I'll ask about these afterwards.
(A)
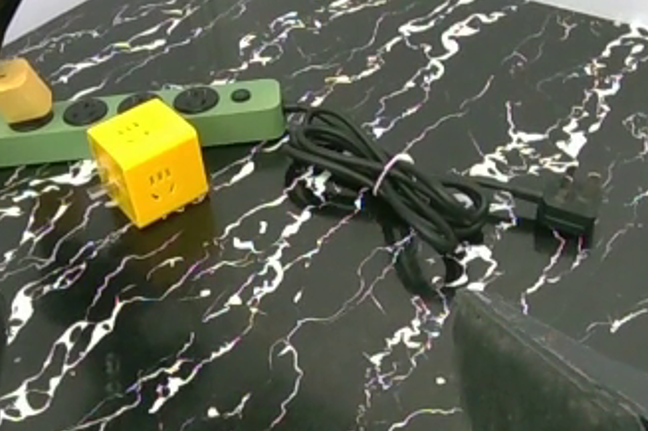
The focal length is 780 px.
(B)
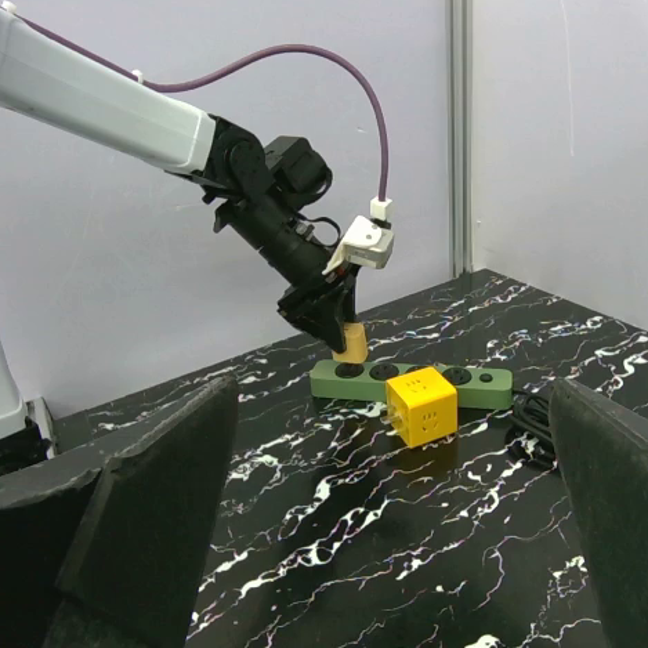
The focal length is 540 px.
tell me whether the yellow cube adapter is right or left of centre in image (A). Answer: left
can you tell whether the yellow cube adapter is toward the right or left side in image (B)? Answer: right
